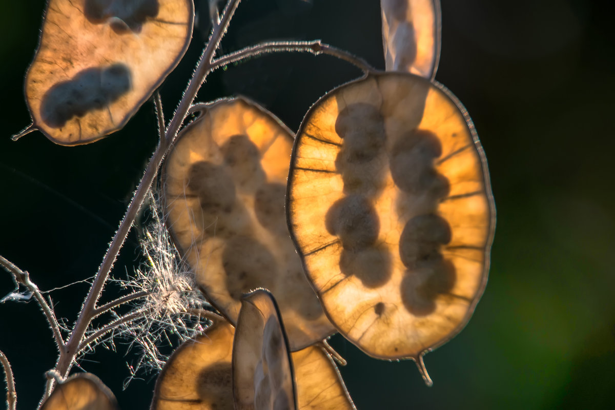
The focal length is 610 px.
Question: What's the camera depth reading for the thin branch near <291, 47>?
Answer: approximately 94 mm

Question: Could you estimate how far the out-of-focus pod near <239, 213> is from the camera?
Answer: approximately 94 mm

Question: What's the depth to the lunaria seed pod near <391, 212>?
Answer: approximately 84 mm

Question: Is the spot at pixel <402, 196> less than 35 mm from the camera? (Y/N)
Answer: N

Question: What's the distance from my viewpoint to the spot at pixel <220, 161>?
Answer: approximately 93 mm

Question: what depth is the spot at pixel <341, 286> at
Answer: approximately 83 mm

Question: How far does the camera sit from the spot at pixel <186, 22>?
Answer: approximately 89 mm

Question: Now find how far the lunaria seed pod near <391, 212> is from the thin branch near <291, 47>.
Answer: approximately 31 mm

